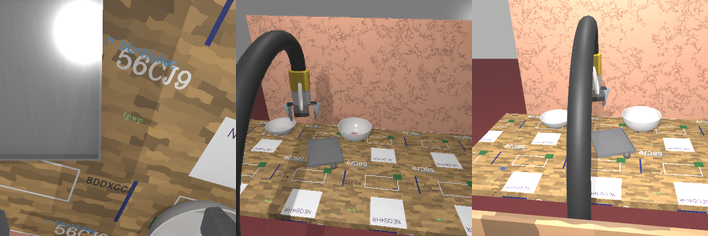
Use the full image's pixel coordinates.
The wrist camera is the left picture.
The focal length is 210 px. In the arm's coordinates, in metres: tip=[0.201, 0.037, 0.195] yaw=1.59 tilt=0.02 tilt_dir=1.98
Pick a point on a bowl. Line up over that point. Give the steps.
Bowl: at (192, 219)
Going straight down, the gripper lands at: (101, 96)
Offset right in the image: about 0.133 m
Offset up in the image: about -0.195 m
Image right, in the arm's axes = (cos(yaw), sin(yaw)) = (cos(1.59), sin(1.59)) = (-0.019, 1.000)
Image up, in the arm's axes = (-sin(yaw), cos(yaw)) = (-1.000, -0.019)
Move = offset right * image right + offset up * image up = 0.133 * (-0.019, 1.000) + (-0.195) * (-1.000, -0.019) = (0.192, 0.137) m
Goal = tip + move = (0.201, 0.037) + (0.192, 0.137) = (0.393, 0.174) m
Distance to move = sqrt(0.192^2 + 0.137^2) = 0.236 m
Lined up before the move (within 0.02 m)? 0.236 >= 0.02, so no
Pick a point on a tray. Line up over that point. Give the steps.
Tray: at (29, 77)
Going straight down, the gripper lands at: (101, 96)
Offset right in the image: about -0.076 m
Offset up in the image: about 0.022 m
Image right, in the arm's axes = (cos(yaw), sin(yaw)) = (cos(1.59), sin(1.59)) = (-0.019, 1.000)
Image up, in the arm's axes = (-sin(yaw), cos(yaw)) = (-1.000, -0.019)
Move = offset right * image right + offset up * image up = -0.076 * (-0.019, 1.000) + 0.022 * (-1.000, -0.019) = (-0.021, -0.076) m
Goal = tip + move = (0.201, 0.037) + (-0.021, -0.076) = (0.180, -0.039) m
Distance to move = sqrt((-0.021)^2 + (-0.076)^2) = 0.079 m
Lined up before the move (within 0.02 m)? 0.079 >= 0.02, so no
